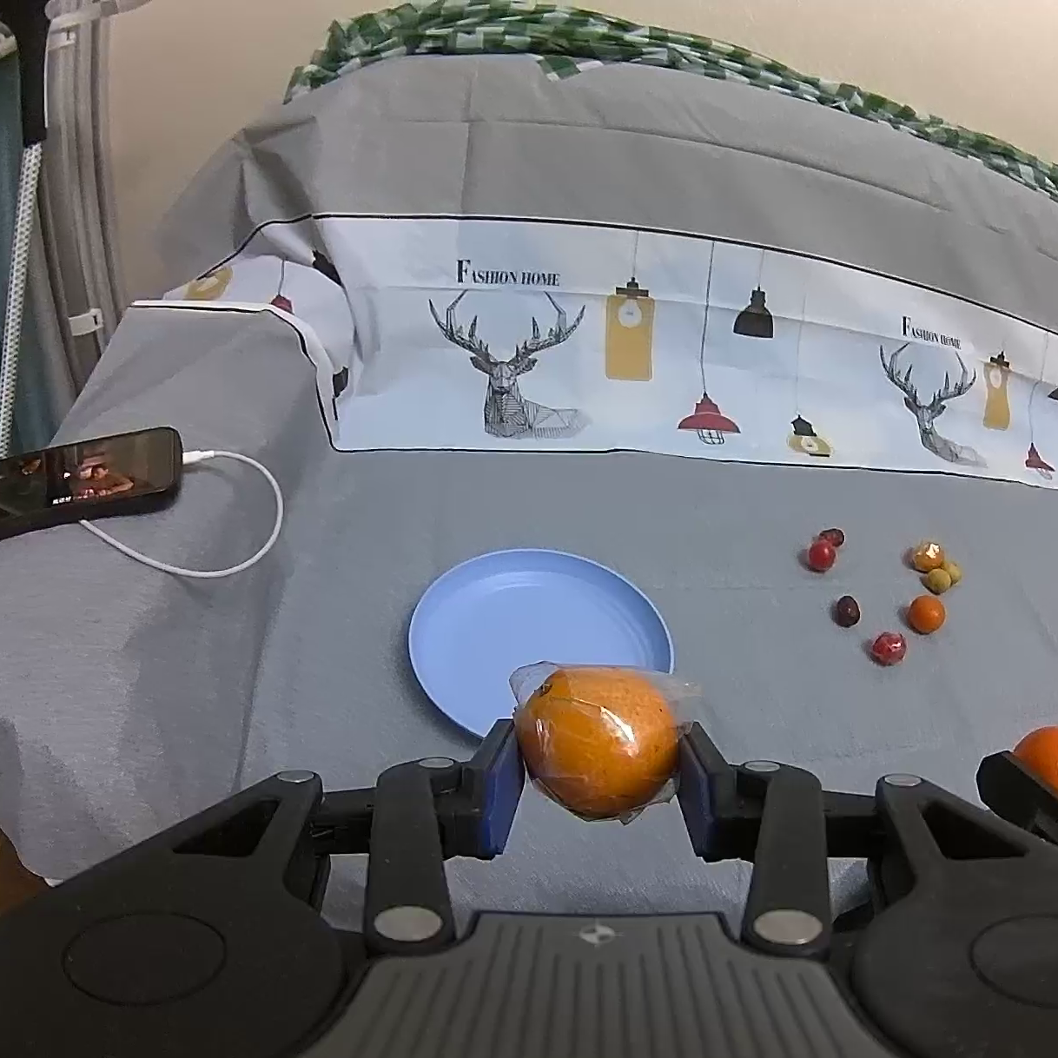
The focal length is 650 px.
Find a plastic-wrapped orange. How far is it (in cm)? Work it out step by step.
Location: (598, 739)
Edges: (517, 735), (677, 749)
Size in the image = sqrt((677 - 517)^2 + (749 - 735)^2) = 161 px
Actual size: about 3.2 cm
Depth = focal length * actual size / size in the image = 650 * 3.2 / 161 = 12.9 cm
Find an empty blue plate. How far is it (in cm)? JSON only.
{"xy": [526, 626], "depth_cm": 51.8}
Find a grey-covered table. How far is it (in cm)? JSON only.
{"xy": [274, 626], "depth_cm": 47.2}
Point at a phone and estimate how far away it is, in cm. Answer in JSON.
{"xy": [75, 483], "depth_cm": 30.5}
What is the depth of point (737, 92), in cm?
66.0
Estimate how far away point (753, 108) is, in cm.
66.4
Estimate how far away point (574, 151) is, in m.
0.665
